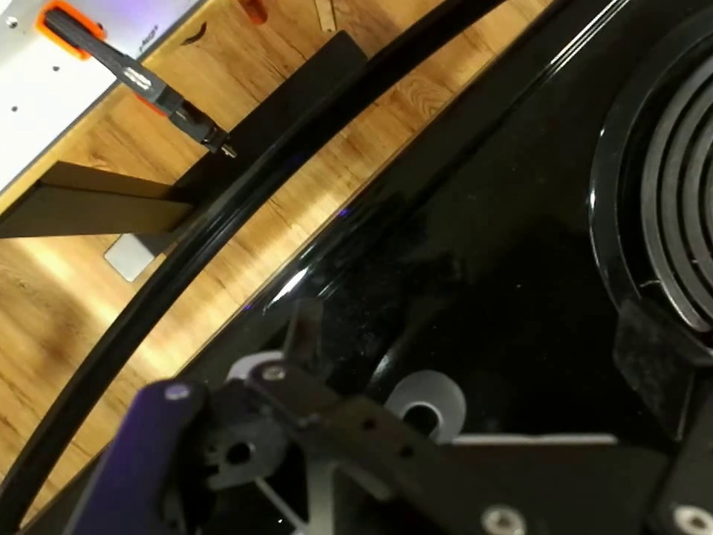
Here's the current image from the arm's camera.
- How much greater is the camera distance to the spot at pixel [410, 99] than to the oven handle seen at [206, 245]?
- 0.799 m
